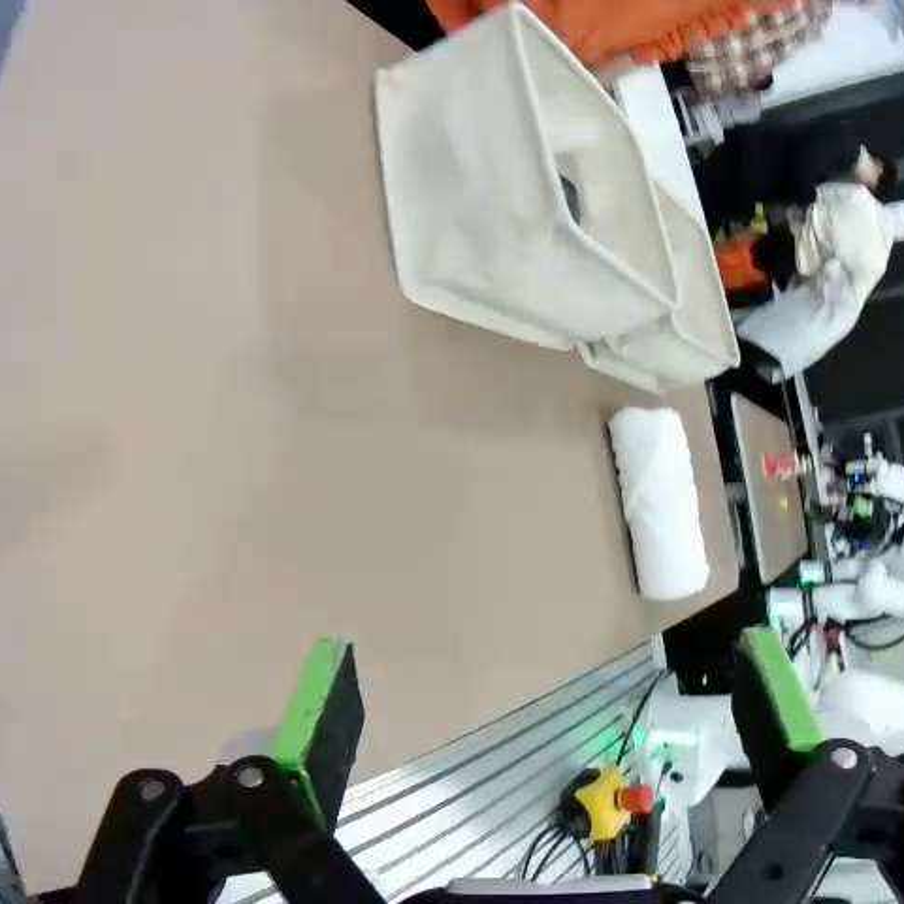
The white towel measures 9 cm across.
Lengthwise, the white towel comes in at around 21 cm.
